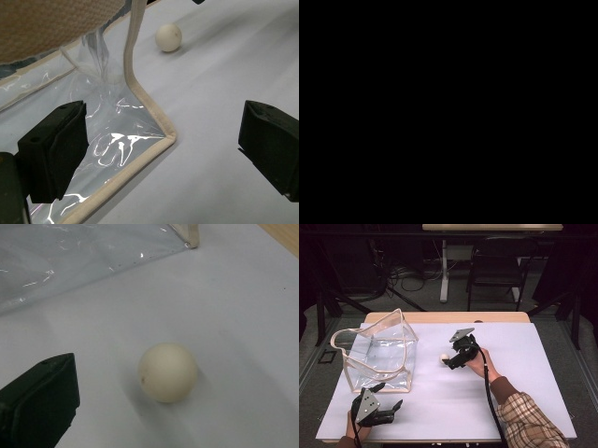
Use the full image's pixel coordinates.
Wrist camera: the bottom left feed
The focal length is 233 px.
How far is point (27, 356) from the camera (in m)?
0.17
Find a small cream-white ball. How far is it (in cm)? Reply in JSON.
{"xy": [168, 372], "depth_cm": 13.8}
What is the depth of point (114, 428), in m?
0.15
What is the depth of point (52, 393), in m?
0.07
